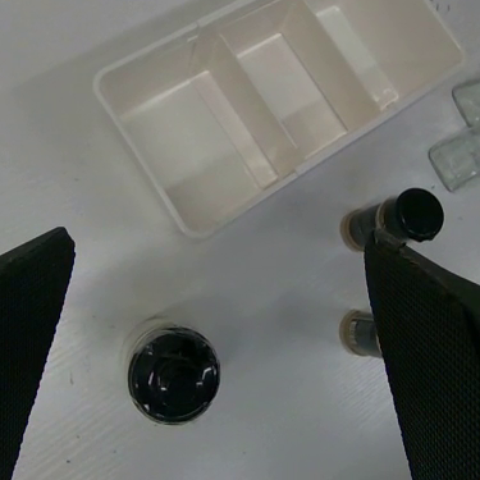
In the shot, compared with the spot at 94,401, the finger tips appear higher.
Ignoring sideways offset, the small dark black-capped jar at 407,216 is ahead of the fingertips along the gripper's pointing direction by 5 inches.
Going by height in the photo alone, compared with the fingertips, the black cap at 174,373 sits lower.
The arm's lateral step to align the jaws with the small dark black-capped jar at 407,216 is 5 inches right.
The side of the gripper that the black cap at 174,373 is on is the left.
